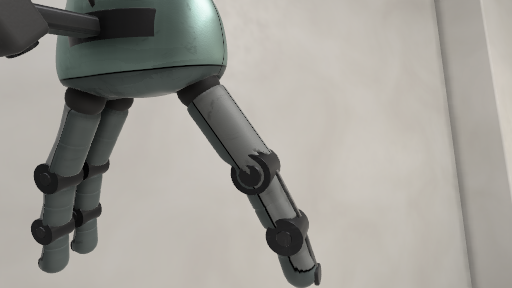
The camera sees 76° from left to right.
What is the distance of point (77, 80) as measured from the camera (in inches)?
6.18

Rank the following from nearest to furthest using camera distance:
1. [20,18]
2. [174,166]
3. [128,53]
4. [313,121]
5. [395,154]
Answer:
[20,18]
[128,53]
[174,166]
[313,121]
[395,154]

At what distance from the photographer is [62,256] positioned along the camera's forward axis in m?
0.20

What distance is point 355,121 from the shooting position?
1.32 m

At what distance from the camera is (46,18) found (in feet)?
0.38

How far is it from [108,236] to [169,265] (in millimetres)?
177

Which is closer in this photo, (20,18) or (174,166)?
(20,18)

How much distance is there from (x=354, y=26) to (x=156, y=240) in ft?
3.80

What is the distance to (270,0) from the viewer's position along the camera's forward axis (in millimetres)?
1210

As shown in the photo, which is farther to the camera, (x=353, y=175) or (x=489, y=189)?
(x=489, y=189)

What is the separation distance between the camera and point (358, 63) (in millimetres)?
1387

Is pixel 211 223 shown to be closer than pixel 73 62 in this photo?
No

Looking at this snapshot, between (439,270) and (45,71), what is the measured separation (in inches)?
63.72

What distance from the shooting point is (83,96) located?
16.3 centimetres

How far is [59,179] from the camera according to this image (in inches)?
7.00

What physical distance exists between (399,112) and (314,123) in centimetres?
49.6

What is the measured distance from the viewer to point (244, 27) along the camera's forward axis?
1133 mm

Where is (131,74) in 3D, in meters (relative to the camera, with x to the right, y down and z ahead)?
(-0.056, -0.031, 0.147)

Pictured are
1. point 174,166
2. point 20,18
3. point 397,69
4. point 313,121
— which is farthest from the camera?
point 397,69

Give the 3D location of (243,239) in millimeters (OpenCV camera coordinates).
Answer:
(-38, 291, 1001)

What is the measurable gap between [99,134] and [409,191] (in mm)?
1445

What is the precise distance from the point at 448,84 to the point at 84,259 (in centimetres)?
174.0

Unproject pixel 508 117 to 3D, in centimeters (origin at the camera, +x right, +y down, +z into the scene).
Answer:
(114.3, -12.0, 148.9)
